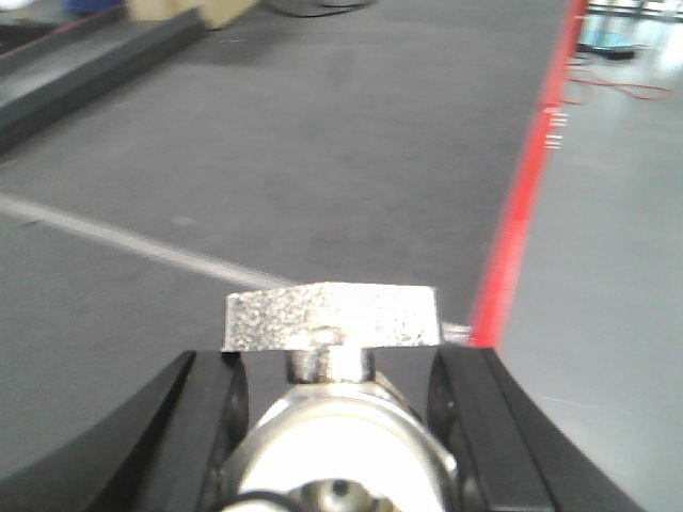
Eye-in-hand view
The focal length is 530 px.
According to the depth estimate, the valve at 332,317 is 106 mm from the camera.
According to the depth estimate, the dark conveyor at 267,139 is 918 mm from the camera.
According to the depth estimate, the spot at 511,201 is 716 mm from the camera.
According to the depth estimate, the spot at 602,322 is 1881 mm from the camera.
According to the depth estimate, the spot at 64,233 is 755 mm from the camera.
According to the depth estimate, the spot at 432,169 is 811 mm from the camera.
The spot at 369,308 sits 107 mm from the camera.
